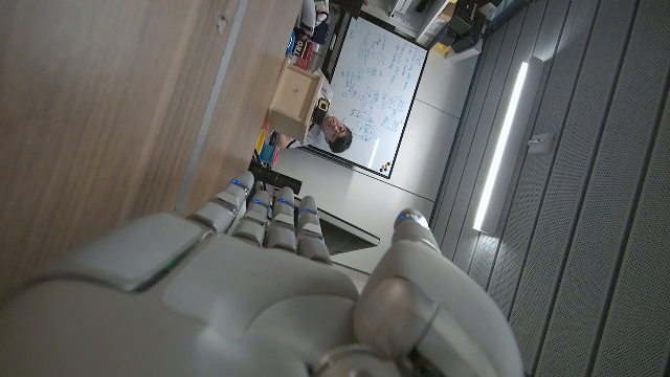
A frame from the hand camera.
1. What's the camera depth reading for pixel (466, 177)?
2.12 m
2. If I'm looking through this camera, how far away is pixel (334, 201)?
2.24 m
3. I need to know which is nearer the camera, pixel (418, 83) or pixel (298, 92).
pixel (298, 92)
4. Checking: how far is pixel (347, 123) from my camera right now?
2.08 m
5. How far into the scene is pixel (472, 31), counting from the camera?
2.10 m
